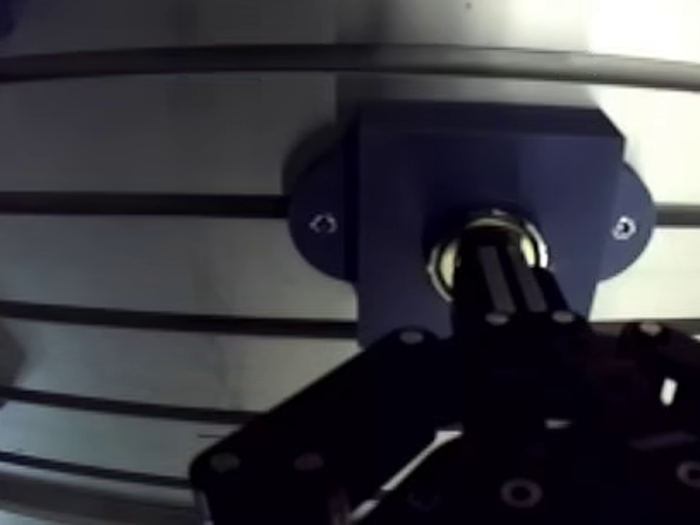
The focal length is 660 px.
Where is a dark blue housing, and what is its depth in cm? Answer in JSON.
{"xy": [397, 172], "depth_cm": 17.9}
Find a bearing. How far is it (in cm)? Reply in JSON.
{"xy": [532, 237], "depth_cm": 18.1}
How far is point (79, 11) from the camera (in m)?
0.18
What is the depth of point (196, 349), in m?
0.24
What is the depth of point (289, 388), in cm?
25.1
